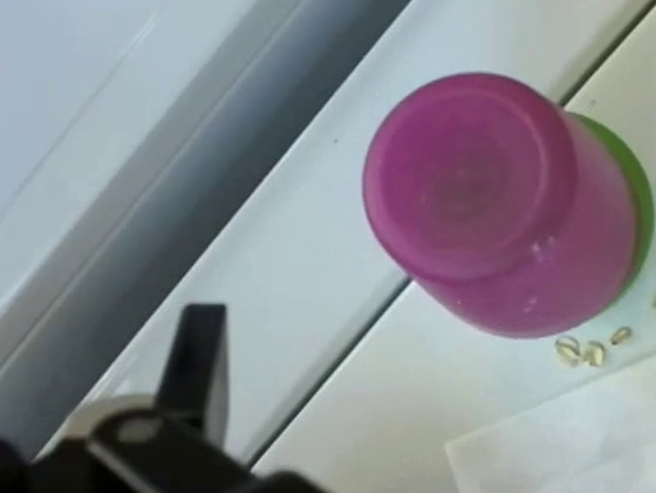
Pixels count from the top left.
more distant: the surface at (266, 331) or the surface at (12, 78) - The surface at (12, 78)
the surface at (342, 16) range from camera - 0.520 metres
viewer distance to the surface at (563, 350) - 0.393 metres
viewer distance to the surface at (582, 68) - 0.405 metres
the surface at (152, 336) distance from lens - 0.460 metres
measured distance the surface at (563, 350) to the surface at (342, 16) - 0.231 metres
